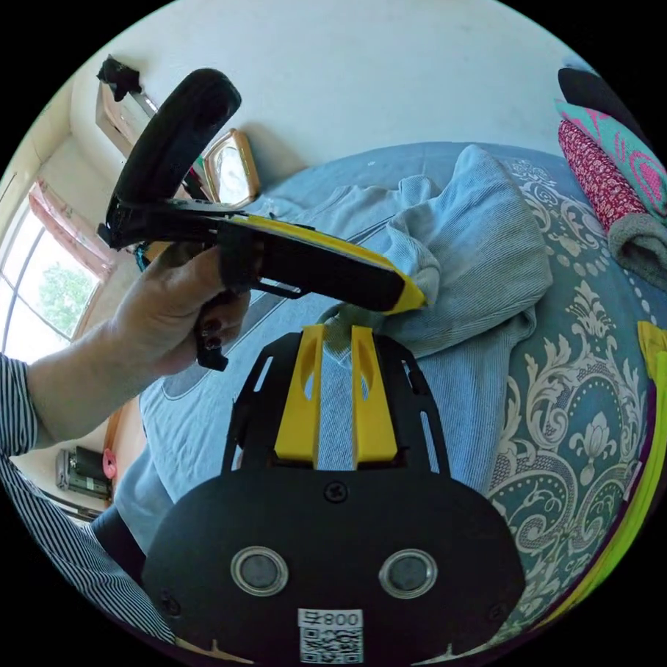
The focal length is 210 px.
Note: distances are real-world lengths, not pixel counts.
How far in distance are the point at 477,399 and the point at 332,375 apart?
163 mm

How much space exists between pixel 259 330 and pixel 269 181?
102.8cm

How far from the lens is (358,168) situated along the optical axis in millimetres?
535

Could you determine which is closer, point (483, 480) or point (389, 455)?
point (389, 455)

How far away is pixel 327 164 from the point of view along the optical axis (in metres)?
0.690

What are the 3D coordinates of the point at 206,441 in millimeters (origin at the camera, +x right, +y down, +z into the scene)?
(-220, 186, 285)

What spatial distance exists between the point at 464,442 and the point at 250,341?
34.2 cm

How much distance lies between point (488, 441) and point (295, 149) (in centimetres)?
114.8

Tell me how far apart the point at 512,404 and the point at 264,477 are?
220 millimetres

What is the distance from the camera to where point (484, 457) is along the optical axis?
0.131 metres

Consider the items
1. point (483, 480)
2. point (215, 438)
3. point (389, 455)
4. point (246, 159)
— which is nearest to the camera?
point (389, 455)

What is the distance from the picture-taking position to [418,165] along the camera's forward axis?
0.410 meters

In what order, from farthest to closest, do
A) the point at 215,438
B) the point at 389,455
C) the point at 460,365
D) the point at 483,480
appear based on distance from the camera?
the point at 215,438, the point at 460,365, the point at 483,480, the point at 389,455

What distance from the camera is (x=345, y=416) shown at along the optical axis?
0.709 feet

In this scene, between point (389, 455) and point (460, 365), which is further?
point (460, 365)

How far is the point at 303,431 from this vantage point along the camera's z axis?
0.066 metres

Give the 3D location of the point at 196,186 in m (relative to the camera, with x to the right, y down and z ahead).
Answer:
(-0.966, -1.023, 1.028)

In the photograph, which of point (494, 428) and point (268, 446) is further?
point (494, 428)

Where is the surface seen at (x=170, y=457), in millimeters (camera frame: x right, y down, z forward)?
(-337, 254, 296)

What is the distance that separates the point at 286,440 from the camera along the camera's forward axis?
0.205ft

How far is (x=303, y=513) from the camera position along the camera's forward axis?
40 mm

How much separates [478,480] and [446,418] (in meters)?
0.067

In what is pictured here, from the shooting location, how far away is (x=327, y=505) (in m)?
0.041
